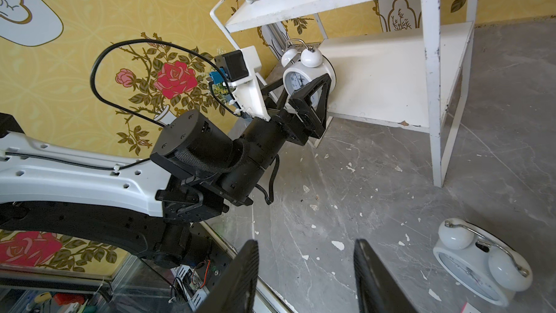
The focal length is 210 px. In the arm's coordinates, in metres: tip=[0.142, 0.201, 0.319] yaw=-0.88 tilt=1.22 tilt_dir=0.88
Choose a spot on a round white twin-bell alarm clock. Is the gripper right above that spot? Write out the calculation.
Round white twin-bell alarm clock: pixel (476, 258)
Spot straight below the gripper: (400, 302)
Gap right in the picture ≈ 0.103 m
Gap up in the picture ≈ 0.030 m
Picture right, in the arm's axes = (cos(yaw), sin(yaw)) = (cos(-0.88), sin(-0.88)) = (0.637, -0.771)
Picture up, in the arm's axes = (-sin(yaw), cos(yaw)) = (0.771, 0.637)
Move = gap right × picture right + gap up × picture up = 0.103 × (0.637, -0.771) + 0.030 × (0.771, 0.637) = (0.089, -0.060) m
Goal = tip + move = (0.142, 0.201) + (0.089, -0.060) = (0.231, 0.141) m
Length of the move = √(0.089² + (-0.060)²) = 0.107 m
Lined up (within 0.02 m)? 0.107 ≥ 0.02, so no
